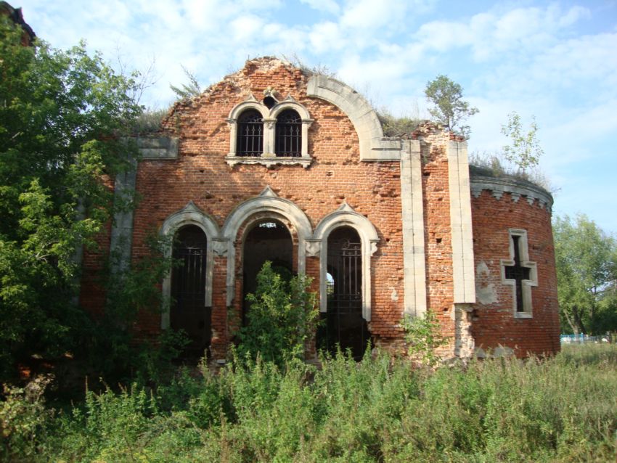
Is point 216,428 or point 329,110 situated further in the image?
point 329,110

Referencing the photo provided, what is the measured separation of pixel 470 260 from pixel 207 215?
5606 millimetres

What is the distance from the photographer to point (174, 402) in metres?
8.57

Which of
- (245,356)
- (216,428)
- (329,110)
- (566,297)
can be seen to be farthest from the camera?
(566,297)

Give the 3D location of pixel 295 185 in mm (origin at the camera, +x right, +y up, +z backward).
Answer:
(-273, 989, -11359)

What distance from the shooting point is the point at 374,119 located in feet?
38.4

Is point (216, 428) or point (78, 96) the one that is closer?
point (216, 428)

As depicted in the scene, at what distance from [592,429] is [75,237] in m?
7.89

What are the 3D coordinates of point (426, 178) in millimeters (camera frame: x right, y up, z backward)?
(2575, 1149, -11555)

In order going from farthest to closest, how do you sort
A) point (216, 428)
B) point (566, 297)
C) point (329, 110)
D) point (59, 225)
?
point (566, 297)
point (329, 110)
point (59, 225)
point (216, 428)

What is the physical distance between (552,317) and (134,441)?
10.5 m

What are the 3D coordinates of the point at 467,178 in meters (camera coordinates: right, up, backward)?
(3.47, 1.16, -11.52)

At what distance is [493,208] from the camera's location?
12789 mm

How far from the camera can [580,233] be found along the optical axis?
36.5 meters

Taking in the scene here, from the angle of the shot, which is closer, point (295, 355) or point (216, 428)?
point (216, 428)

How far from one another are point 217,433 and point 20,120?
622cm

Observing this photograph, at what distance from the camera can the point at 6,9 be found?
1220cm

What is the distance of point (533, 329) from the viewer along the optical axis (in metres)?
12.6

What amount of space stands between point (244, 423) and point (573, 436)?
162 inches

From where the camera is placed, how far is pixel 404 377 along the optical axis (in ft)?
27.1

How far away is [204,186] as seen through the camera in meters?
11.4

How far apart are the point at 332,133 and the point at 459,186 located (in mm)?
3002

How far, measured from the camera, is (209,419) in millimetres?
7586
